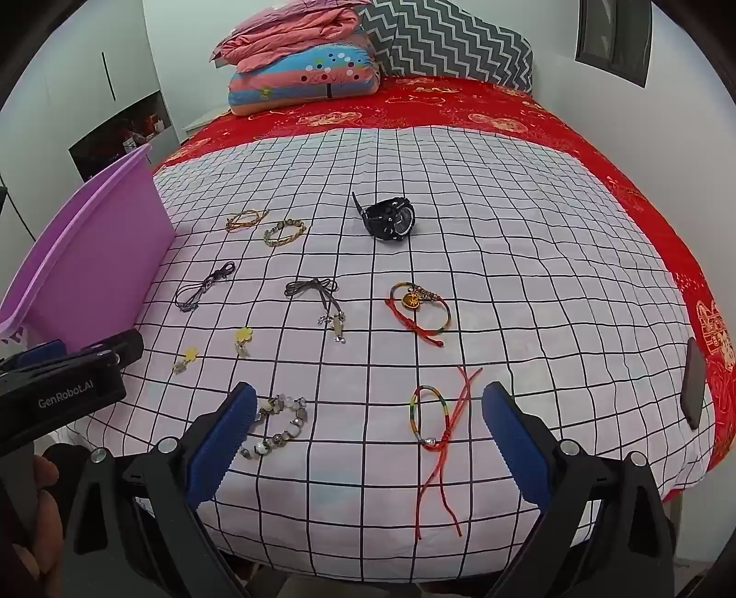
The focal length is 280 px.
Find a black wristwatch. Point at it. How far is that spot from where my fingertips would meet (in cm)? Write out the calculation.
Where the fingertips would meet: at (372, 391), depth ≈ 12.9 cm
Black wristwatch: at (389, 219), depth ≈ 34.1 cm
Ahead = object depth - fingertip depth = 34.1 - 12.9 = 21.2 cm
Right of the fingertips ≈ 2.4 cm
Down from the fingertips ≈ -15.5 cm
Distance = √(ahead² + right² + down²) = √(21.2² + 2.4² + (-15.5)²) = 26.4 cm
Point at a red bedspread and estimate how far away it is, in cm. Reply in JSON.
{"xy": [420, 100], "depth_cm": 88.9}
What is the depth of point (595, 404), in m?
0.217
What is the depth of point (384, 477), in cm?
21.1
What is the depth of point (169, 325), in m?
0.309
